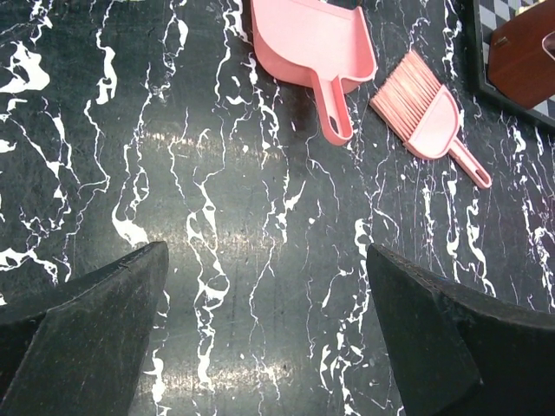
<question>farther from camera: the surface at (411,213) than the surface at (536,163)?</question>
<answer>No.</answer>
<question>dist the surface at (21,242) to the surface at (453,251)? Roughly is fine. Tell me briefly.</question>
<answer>approx 42 centimeters</answer>
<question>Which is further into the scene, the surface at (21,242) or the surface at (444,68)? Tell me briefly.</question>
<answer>The surface at (444,68), it's more distant.</answer>
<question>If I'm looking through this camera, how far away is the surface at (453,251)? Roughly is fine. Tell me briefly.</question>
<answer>Depth: 39 centimeters.</answer>
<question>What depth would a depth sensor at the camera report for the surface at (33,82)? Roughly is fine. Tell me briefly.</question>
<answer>It's 25 centimeters away.</answer>
